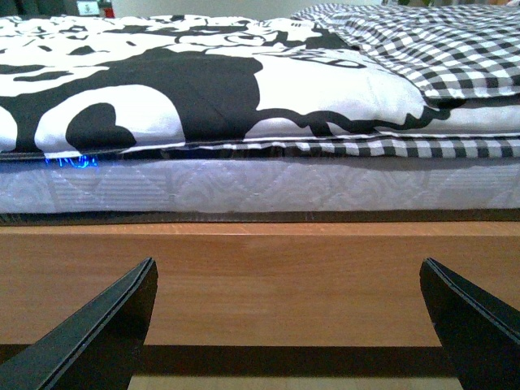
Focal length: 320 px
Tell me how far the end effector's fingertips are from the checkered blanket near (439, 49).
Straight-line range from the fingertips to the checkered blanket near (439, 49): 33.8 cm.
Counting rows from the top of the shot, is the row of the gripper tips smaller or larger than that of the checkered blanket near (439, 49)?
The row number is larger for the gripper tips.
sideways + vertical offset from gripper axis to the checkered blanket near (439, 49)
The alignment correction needed for the checkered blanket near (439, 49) in the gripper frame is 17.5 cm to the right and 3.8 cm up.
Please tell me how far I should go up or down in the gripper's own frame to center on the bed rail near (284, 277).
The gripper's vertical error to the bed rail near (284, 277), expressed in its own frame, is 14.3 cm down.
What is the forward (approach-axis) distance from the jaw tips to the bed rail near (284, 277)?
The gripper's remaining advance to be level with the bed rail near (284, 277) is 14.7 cm.
